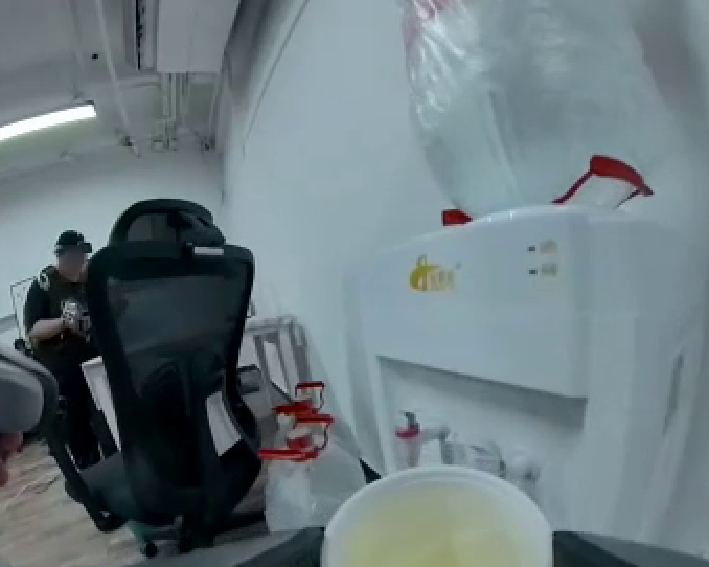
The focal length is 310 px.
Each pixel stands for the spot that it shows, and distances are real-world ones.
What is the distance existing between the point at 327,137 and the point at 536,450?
1180 mm

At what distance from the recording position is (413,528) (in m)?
0.081

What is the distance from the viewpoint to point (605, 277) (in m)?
0.117

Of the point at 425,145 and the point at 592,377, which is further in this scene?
the point at 425,145

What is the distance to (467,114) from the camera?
269 millimetres

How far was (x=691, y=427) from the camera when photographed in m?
0.214

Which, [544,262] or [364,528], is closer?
[364,528]

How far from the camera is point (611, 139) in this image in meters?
0.202

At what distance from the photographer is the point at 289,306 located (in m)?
1.771

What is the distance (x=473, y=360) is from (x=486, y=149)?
7.61 inches

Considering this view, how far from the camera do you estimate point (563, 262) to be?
137 millimetres

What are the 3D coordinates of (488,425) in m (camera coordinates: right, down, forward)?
(0.110, 0.118, 0.229)

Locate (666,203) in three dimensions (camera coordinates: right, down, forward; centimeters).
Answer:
(33.9, -11.8, 25.8)

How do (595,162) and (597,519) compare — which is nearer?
(597,519)

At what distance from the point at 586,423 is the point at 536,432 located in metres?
0.065

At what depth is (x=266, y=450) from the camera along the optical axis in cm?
62.8

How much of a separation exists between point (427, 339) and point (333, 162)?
3.232ft
